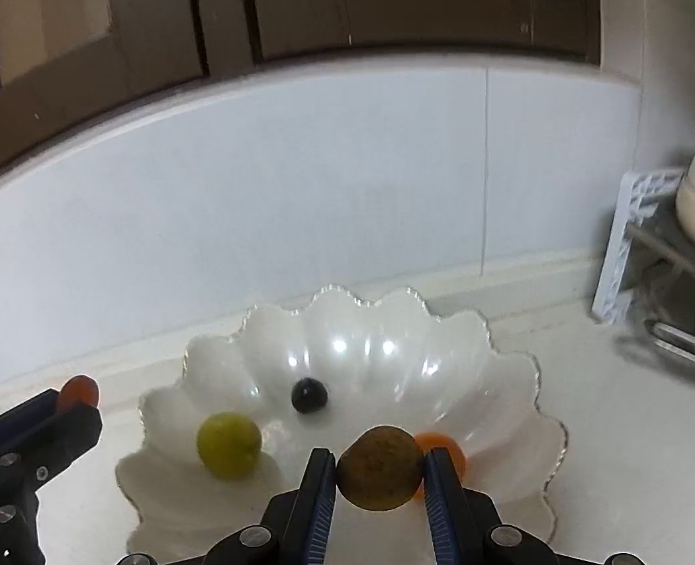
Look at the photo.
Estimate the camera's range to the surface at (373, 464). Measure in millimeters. about 108 mm
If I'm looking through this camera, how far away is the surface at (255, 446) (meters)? about 0.267 m
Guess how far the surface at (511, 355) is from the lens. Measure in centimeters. about 26.3 cm
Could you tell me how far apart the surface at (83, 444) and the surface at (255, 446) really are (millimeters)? about 163 mm
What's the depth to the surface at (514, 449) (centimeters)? about 22.4 cm
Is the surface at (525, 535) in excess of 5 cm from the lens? yep
